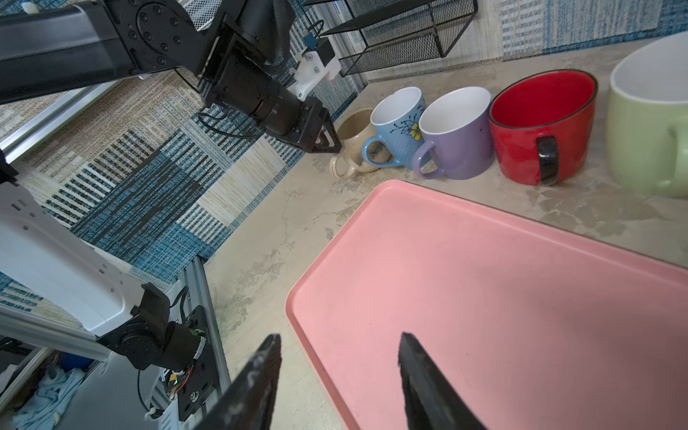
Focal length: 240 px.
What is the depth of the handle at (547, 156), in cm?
22.0
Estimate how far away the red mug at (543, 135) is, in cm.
26.3
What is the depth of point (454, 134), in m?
0.294
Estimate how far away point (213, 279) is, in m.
0.568
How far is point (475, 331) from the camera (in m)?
0.232
